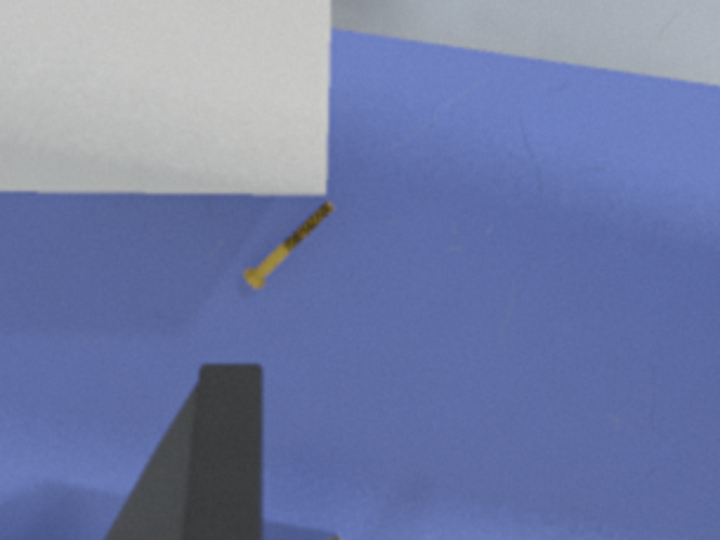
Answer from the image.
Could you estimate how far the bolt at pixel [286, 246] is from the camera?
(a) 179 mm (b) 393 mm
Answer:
(a) 179 mm
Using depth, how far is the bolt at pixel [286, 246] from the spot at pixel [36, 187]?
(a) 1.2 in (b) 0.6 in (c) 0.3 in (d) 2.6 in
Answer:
(d) 2.6 in
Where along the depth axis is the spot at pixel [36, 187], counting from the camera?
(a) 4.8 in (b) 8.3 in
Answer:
(a) 4.8 in
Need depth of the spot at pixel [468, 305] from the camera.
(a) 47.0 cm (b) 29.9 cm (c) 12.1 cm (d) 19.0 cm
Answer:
(d) 19.0 cm
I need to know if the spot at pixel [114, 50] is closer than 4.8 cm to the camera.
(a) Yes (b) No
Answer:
(b) No
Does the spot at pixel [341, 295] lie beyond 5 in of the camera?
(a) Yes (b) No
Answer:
(a) Yes
